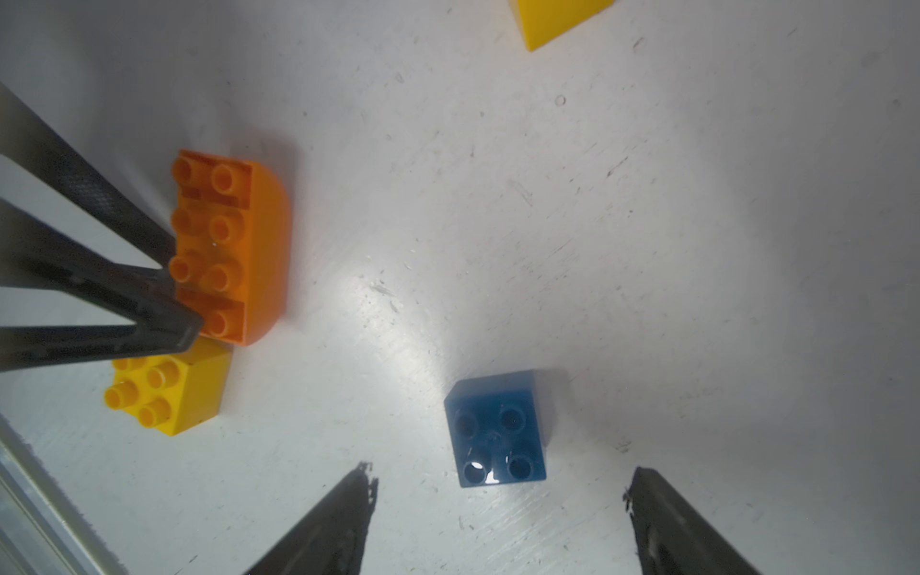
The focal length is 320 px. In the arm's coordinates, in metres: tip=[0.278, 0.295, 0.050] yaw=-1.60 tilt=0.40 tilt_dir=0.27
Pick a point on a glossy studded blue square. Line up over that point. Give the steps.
Glossy studded blue square: at (490, 406)
Spot straight below the gripper: (491, 453)
Error right in the picture ≈ 0.000 m
Error up in the picture ≈ 0.016 m
Picture right, in the arm's axes = (cos(yaw), sin(yaw)) = (cos(-1.60), sin(-1.60)) = (-0.029, -1.000)
Picture up, in the arm's axes = (-sin(yaw), cos(yaw)) = (1.000, -0.029)
Move = error right * picture right + error up * picture up = 0.000 * (-0.029, -1.000) + 0.016 * (1.000, -0.029) = (0.016, 0.000) m
New position = tip + move = (0.278, 0.295) + (0.016, 0.000) = (0.294, 0.295) m
Distance to move = sqrt(0.016^2 + 0.000^2) = 0.016 m
Lined up to begin with (within 0.02 m)? 0.016 < 0.02, so yes
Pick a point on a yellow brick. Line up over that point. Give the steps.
Yellow brick: at (167, 390)
Spot straight below the gripper: (491, 453)
Error right in the picture ≈ -0.129 m
Error up in the picture ≈ 0.013 m
Picture right, in the arm's axes = (cos(yaw), sin(yaw)) = (cos(-1.60), sin(-1.60)) = (-0.029, -1.000)
Picture up, in the arm's axes = (-sin(yaw), cos(yaw)) = (1.000, -0.029)
Move = error right * picture right + error up * picture up = -0.129 * (-0.029, -1.000) + 0.013 * (1.000, -0.029) = (0.017, 0.129) m
New position = tip + move = (0.278, 0.295) + (0.017, 0.129) = (0.295, 0.424) m
Distance to move = sqrt(0.017^2 + 0.129^2) = 0.130 m
Lined up to begin with (within 0.02 m)? 0.130 >= 0.02, so no
